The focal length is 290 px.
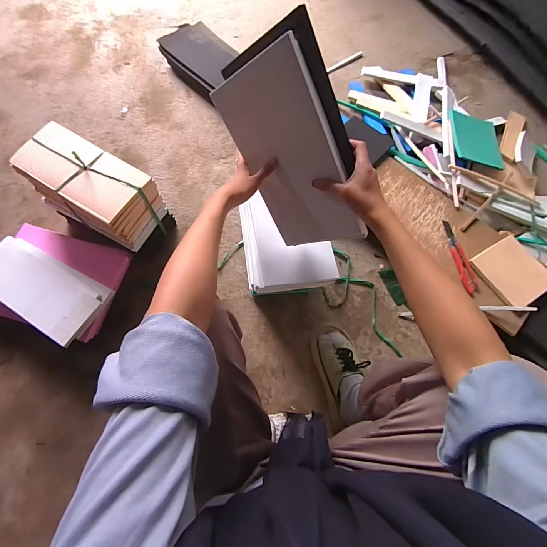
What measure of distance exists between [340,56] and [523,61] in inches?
27.82

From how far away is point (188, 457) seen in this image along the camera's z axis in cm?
20.5

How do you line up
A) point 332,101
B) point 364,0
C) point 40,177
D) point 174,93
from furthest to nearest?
point 364,0, point 174,93, point 40,177, point 332,101

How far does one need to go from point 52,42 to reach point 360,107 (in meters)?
1.183

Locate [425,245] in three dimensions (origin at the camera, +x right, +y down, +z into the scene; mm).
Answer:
(396, -74, 791)

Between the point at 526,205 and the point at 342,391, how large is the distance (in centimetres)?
71.8

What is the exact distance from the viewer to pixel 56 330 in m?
0.581

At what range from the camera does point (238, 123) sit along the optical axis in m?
0.447

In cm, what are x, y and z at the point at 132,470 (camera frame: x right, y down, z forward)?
(-8.6, 12.0, 17.5)

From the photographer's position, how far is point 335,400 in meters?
0.671

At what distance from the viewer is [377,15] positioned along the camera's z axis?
1208 millimetres

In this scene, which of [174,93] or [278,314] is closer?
[278,314]

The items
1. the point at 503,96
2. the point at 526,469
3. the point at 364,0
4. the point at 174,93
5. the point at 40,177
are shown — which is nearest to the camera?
the point at 526,469

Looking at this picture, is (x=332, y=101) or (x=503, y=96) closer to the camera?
(x=332, y=101)

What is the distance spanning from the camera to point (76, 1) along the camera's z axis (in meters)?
1.129

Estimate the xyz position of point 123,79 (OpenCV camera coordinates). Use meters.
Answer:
(-0.543, -0.696, 0.994)

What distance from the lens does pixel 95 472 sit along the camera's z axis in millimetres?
175

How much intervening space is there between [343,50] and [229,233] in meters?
0.865

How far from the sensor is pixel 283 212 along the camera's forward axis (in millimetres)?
512

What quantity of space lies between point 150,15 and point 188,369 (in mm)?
1485

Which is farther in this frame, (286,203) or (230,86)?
(286,203)

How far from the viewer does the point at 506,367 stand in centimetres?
27.4

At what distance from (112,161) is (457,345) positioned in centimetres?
67.7
